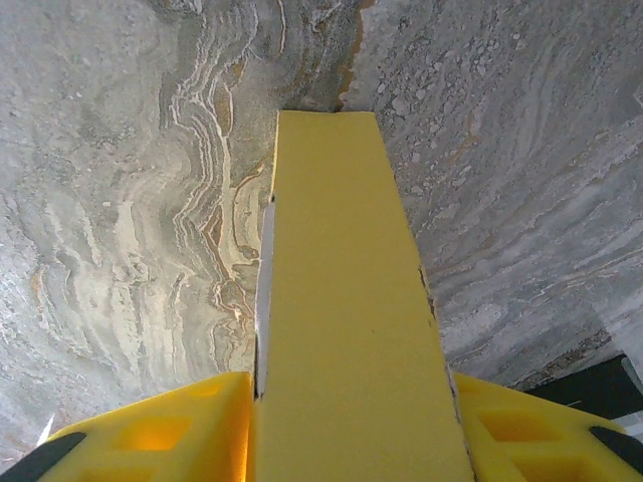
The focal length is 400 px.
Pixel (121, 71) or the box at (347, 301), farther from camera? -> Pixel (121, 71).
